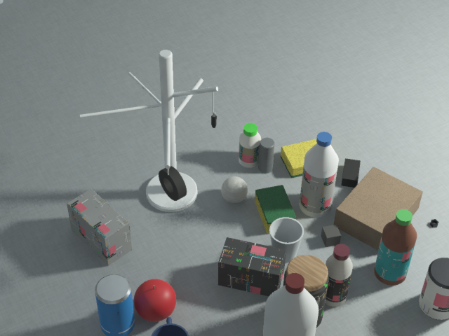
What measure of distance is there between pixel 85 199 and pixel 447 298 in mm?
739

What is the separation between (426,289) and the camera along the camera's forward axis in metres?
1.689

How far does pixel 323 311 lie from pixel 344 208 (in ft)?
0.824

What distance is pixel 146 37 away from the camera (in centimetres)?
231.1

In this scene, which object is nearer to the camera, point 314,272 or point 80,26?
point 314,272

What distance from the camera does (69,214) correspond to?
182.4cm

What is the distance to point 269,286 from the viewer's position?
5.684 feet

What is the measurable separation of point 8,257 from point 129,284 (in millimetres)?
329

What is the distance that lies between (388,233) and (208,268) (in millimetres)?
369

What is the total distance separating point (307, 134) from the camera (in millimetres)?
2073

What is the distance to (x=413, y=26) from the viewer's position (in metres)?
2.356

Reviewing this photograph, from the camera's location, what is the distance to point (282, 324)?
1.429 m

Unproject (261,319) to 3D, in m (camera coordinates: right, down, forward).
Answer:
(0.071, 0.294, 1.720)

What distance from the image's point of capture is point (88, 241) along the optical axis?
1819mm

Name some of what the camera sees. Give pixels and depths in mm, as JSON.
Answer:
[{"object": "box", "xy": [99, 227], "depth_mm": 1759}]

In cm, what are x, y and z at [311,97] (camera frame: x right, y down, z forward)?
(21.1, -17.1, 215.9)

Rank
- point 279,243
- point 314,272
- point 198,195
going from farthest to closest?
point 198,195, point 279,243, point 314,272

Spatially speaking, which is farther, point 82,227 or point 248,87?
point 248,87
